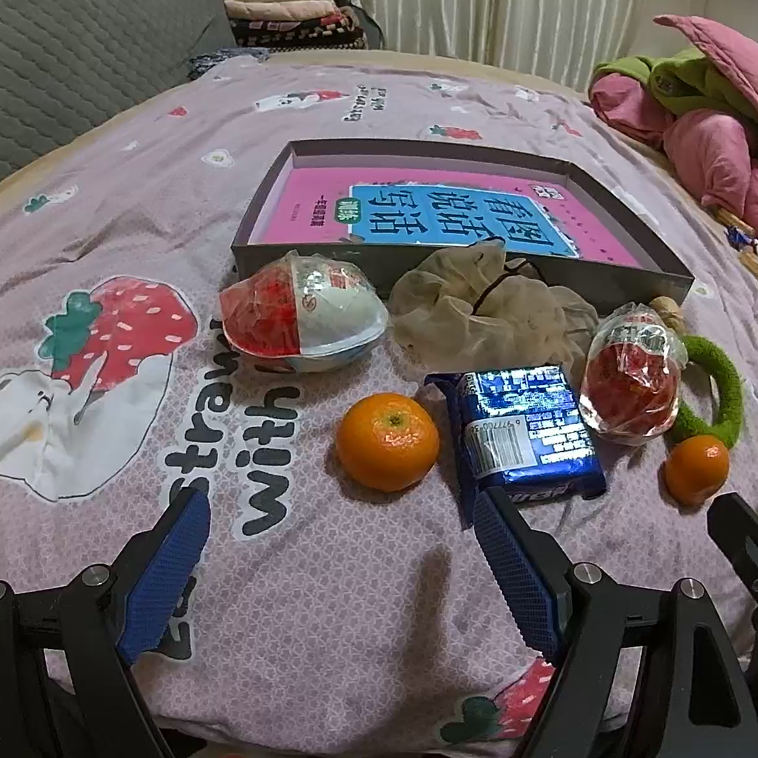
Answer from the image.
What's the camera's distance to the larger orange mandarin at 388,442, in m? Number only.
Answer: 0.141
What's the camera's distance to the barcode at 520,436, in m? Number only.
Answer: 0.143
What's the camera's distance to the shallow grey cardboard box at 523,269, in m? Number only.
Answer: 0.185
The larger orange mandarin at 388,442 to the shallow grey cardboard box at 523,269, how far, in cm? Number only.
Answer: 12.0
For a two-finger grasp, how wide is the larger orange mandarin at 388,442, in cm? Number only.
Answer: 3.9
